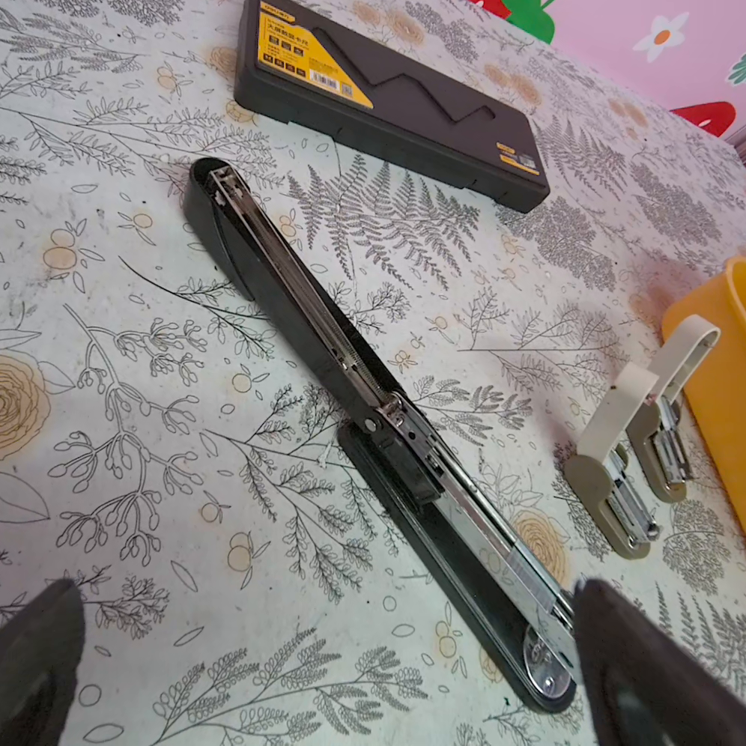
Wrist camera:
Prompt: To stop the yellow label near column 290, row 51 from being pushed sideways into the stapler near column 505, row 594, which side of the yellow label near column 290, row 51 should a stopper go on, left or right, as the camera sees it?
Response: right

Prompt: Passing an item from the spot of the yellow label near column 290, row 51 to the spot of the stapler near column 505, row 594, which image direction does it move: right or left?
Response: right

